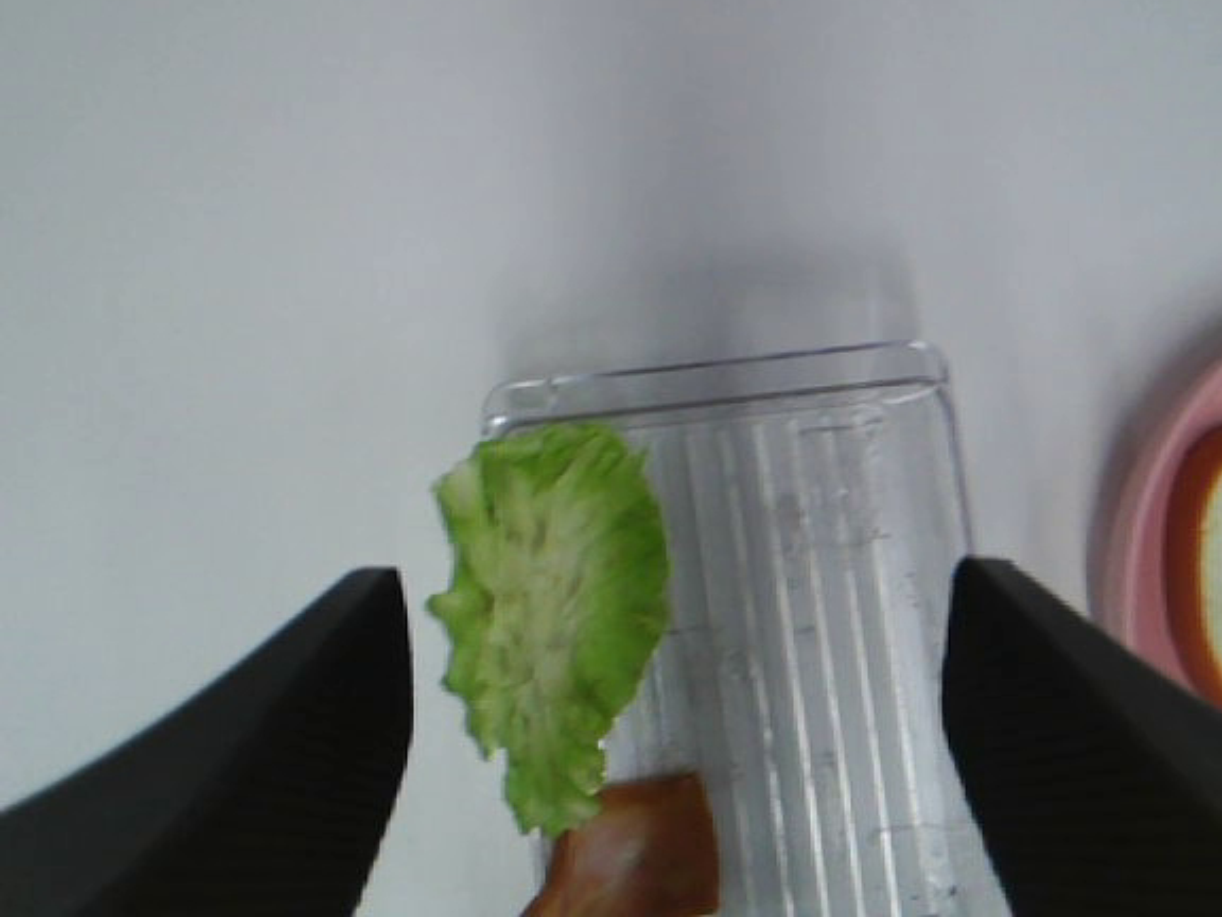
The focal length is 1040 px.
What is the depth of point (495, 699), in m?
0.253
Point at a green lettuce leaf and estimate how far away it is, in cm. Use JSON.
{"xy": [554, 610], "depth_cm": 30.4}
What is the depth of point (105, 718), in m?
0.320
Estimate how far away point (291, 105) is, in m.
0.338
